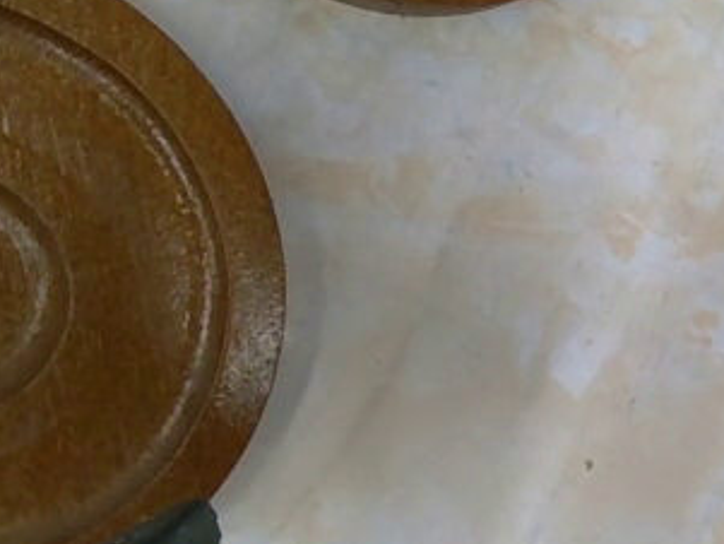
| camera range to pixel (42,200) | 7 in |
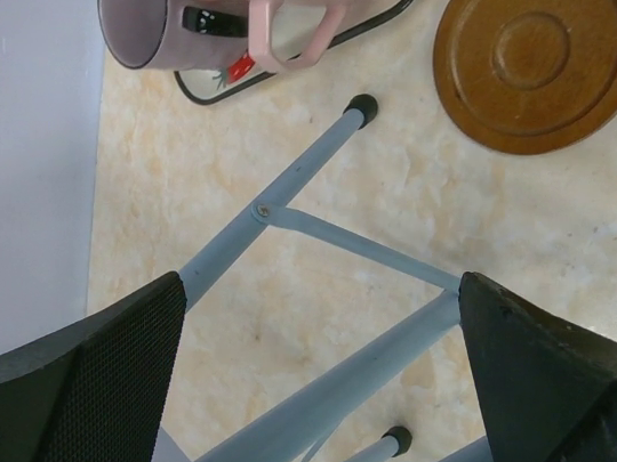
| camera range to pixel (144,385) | 5 in |
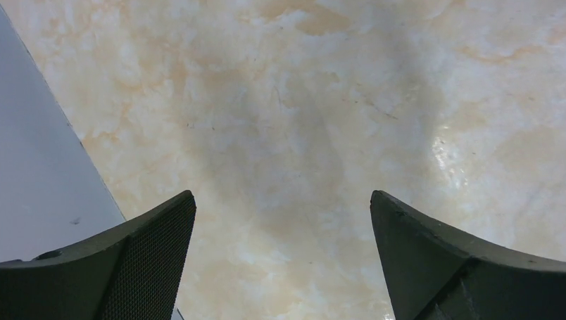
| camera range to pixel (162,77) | 8 in |
